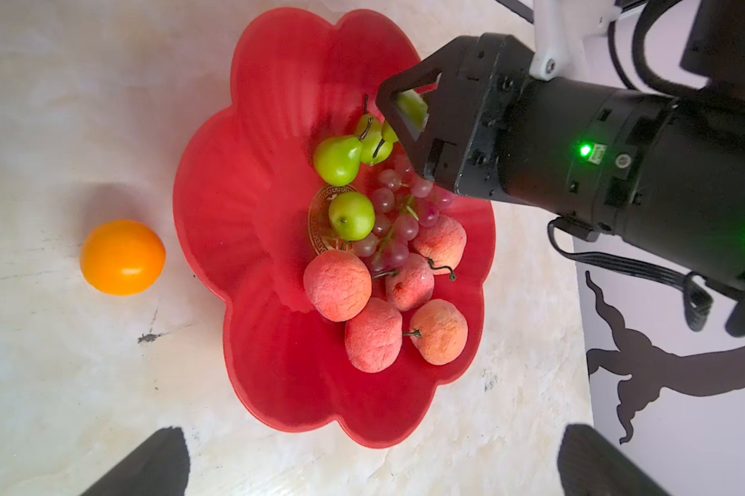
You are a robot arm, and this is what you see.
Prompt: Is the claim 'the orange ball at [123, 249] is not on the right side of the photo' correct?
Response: yes

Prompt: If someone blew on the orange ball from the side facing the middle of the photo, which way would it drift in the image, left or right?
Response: left

